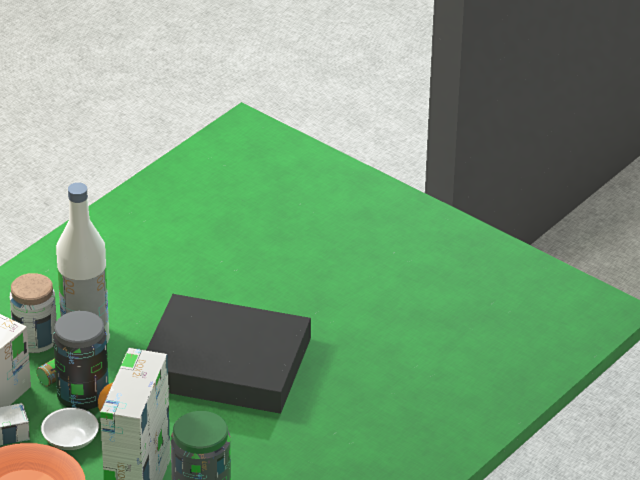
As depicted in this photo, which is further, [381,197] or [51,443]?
[381,197]

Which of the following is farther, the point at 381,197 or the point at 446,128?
the point at 446,128

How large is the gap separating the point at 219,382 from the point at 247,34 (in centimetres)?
212.7

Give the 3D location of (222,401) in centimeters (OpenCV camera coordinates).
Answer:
(-15.2, 25.2, 414.0)

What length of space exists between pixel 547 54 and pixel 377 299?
1.061m

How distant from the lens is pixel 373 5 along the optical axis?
6.229m

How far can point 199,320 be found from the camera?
422.7cm

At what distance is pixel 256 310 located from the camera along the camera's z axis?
4.249 metres

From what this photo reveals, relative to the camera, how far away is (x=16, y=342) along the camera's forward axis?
4081 mm

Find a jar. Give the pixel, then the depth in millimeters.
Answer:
(34,309), 4167 millimeters

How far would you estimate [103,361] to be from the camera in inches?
160.81

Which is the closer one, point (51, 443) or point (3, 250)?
point (51, 443)

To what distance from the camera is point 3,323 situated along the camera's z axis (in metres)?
4.094

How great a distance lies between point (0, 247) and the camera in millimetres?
5502

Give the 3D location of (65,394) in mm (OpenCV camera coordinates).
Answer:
(-393, 239, 4107)

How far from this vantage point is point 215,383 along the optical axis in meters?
4.120

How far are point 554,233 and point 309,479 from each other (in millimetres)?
1675

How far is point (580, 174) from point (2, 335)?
6.060ft
